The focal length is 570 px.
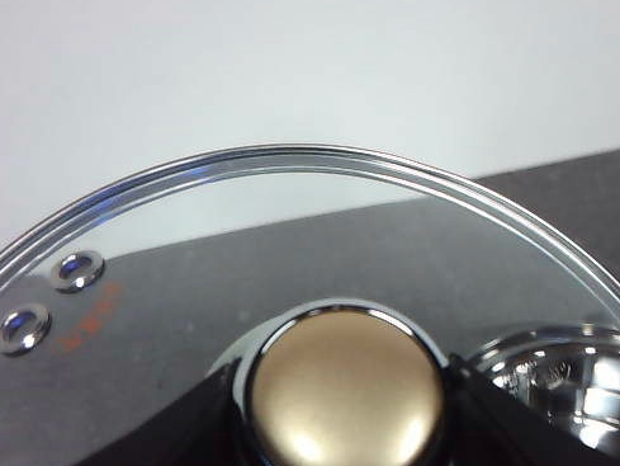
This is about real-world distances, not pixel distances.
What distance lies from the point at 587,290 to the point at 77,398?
0.533 m

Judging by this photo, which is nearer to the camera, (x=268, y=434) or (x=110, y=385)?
(x=268, y=434)

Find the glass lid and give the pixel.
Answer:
(310, 245)

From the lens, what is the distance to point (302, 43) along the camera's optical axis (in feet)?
2.402

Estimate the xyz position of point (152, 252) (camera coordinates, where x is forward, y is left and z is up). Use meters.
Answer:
(0.677, 0.181, -0.022)

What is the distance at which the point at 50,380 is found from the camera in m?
0.604

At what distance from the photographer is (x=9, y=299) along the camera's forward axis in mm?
198

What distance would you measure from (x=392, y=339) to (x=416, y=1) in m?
0.692

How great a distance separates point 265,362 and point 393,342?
2.4 centimetres

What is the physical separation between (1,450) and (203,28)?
0.504 m

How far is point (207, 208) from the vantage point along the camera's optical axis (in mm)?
808

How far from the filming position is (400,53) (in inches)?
29.44

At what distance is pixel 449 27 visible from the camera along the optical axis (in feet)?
2.415

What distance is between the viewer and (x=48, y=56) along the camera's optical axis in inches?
28.18

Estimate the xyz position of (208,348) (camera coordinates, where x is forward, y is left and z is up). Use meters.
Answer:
(0.625, 0.109, -0.125)

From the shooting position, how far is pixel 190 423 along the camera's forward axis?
98 mm

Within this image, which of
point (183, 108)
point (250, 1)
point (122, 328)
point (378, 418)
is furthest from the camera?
point (183, 108)

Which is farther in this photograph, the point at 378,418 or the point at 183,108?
the point at 183,108
